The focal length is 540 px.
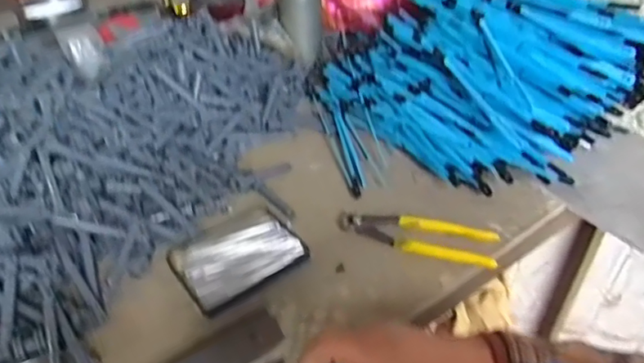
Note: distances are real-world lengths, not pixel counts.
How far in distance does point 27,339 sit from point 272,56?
1.713ft

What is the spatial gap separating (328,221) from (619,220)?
0.32 metres

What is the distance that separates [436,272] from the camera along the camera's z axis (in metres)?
0.55

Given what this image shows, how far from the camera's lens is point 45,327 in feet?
1.62

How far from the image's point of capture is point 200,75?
0.74m

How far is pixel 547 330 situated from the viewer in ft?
3.29

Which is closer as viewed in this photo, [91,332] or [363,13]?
[91,332]

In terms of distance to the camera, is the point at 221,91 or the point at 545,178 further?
the point at 221,91

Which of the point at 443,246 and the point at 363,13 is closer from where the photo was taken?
the point at 443,246

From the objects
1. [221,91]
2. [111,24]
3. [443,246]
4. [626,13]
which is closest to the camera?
[443,246]

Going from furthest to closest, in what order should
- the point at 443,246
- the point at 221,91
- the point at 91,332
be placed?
the point at 221,91 > the point at 443,246 > the point at 91,332

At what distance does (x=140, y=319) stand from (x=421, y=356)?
0.31m

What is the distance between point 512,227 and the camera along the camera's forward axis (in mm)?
606

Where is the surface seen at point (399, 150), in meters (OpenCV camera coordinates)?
(0.100, -0.041, 0.699)

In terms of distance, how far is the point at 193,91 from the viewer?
731 millimetres

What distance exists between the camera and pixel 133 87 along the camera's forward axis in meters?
0.72

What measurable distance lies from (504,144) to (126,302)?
44.8 centimetres

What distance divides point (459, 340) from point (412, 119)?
382 mm

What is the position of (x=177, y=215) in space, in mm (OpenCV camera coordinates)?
(-161, 38, 601)

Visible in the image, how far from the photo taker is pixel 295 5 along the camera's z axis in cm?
82.8

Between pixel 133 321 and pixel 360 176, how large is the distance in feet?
1.02

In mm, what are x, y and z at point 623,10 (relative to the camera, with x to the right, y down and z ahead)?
(357, -203, 639)

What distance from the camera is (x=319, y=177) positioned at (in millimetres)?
685
